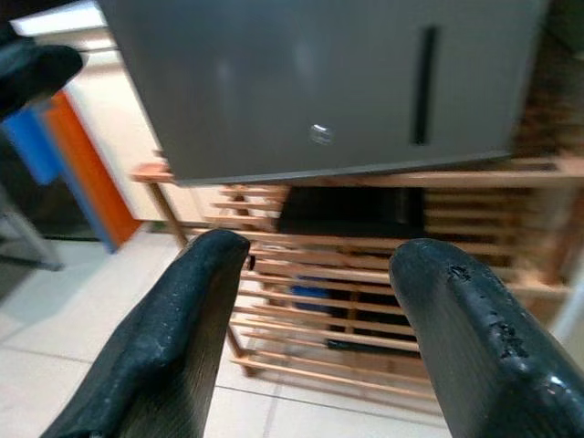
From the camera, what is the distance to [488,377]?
6.1 centimetres

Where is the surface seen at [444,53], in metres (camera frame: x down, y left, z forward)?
(-0.151, -0.143, 0.346)

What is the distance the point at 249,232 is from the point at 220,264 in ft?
2.054

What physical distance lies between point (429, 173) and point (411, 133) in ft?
0.211

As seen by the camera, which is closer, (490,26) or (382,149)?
(490,26)

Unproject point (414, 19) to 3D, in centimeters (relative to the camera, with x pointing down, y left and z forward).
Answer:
(-17.5, -11.0, 33.1)

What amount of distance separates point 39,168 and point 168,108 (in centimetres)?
83.3

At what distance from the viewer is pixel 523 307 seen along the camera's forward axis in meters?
0.064

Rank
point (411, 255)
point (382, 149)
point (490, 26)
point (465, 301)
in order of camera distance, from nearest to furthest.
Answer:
point (465, 301) < point (411, 255) < point (490, 26) < point (382, 149)

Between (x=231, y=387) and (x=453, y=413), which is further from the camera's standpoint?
(x=231, y=387)

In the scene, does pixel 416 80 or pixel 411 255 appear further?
pixel 416 80

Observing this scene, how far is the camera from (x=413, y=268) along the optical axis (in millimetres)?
89

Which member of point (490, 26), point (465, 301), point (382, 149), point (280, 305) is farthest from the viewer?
point (280, 305)

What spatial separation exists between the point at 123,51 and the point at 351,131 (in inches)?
10.23

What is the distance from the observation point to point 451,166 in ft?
1.417

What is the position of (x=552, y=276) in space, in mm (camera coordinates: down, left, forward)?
(79, -339, 483)

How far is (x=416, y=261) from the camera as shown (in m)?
0.087

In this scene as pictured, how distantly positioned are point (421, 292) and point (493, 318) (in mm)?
25

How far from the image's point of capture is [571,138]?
43.2 cm

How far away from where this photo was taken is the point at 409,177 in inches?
17.36

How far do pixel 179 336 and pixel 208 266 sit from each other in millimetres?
19

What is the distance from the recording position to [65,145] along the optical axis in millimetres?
1095

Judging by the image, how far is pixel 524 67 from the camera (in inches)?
13.64
